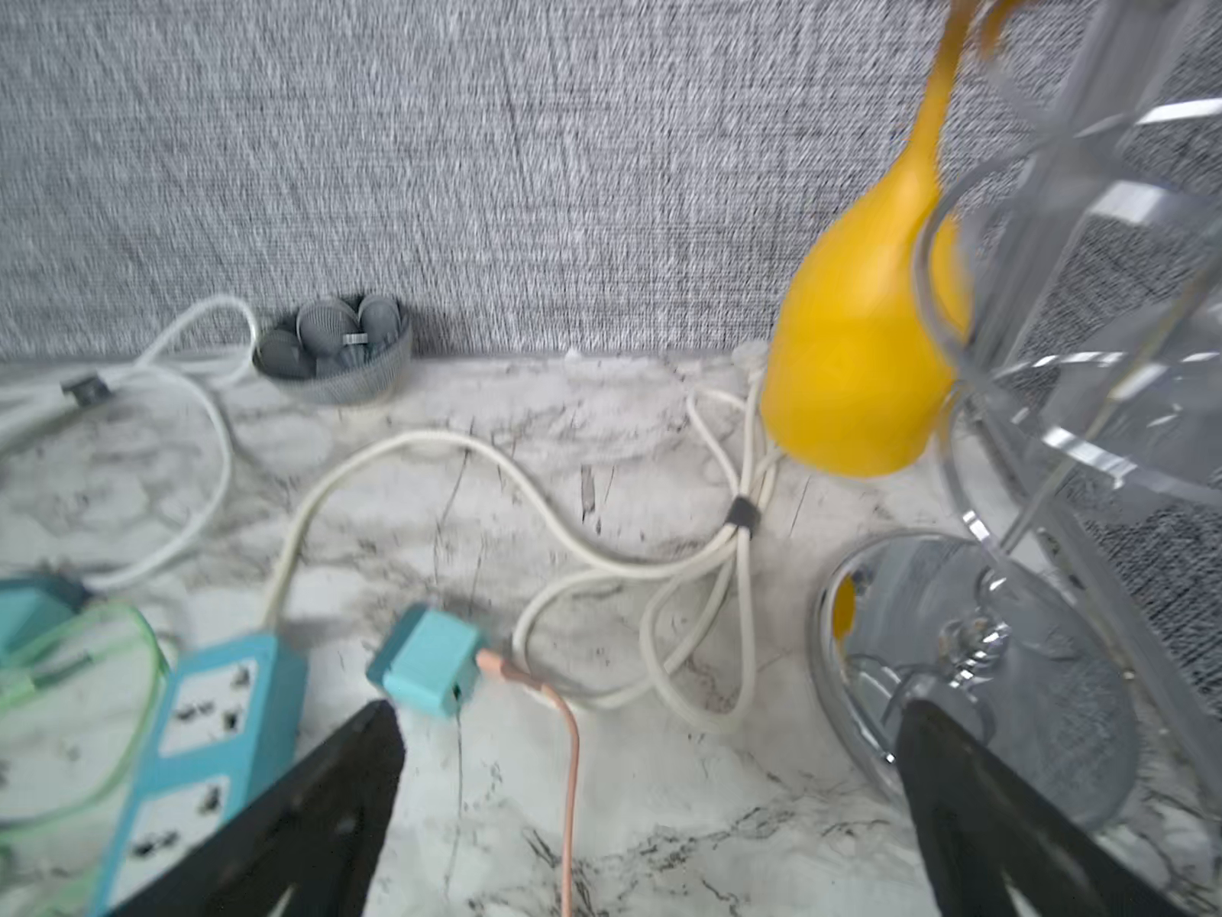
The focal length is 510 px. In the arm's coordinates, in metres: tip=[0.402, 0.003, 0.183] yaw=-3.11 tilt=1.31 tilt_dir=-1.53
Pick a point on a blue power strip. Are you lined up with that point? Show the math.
Blue power strip: pixel (205, 746)
Going straight down, the gripper lands at: (665, 912)
Gap right in the picture ≈ -0.202 m
Gap up in the picture ≈ 0.047 m
Picture right, in the arm's axes = (cos(yaw), sin(yaw)) = (cos(-3.11), sin(-3.11)) = (-1.000, -0.032)
Picture up, in the arm's axes = (-sin(yaw), cos(yaw)) = (0.032, -1.000)
Move = gap right × picture right + gap up × picture up = -0.202 × (-1.000, -0.032) + 0.047 × (0.032, -1.000) = (0.204, -0.041) m
Target = tip + move = (0.402, 0.003) + (0.204, -0.041) = (0.606, -0.038) m
Length of the move = √(0.204² + (-0.041)²) = 0.208 m
Lined up (within 0.02 m)? 0.208 ≥ 0.02, so no
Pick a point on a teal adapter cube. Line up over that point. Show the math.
Teal adapter cube: pixel (423, 662)
Going straight down, the gripper lands at: (665, 912)
Gap right in the picture ≈ -0.117 m
Gap up in the picture ≈ 0.084 m
Picture right, in the arm's axes = (cos(yaw), sin(yaw)) = (cos(-3.11), sin(-3.11)) = (-1.000, -0.032)
Picture up, in the arm's axes = (-sin(yaw), cos(yaw)) = (0.032, -1.000)
Move = gap right × picture right + gap up × picture up = -0.117 × (-1.000, -0.032) + 0.084 × (0.032, -1.000) = (0.120, -0.080) m
Target = tip + move = (0.402, 0.003) + (0.120, -0.080) = (0.522, -0.077) m
Length of the move = √(0.120² + (-0.080)²) = 0.144 m
Lined up already (within 0.02 m)? 0.144 ≥ 0.02, so no
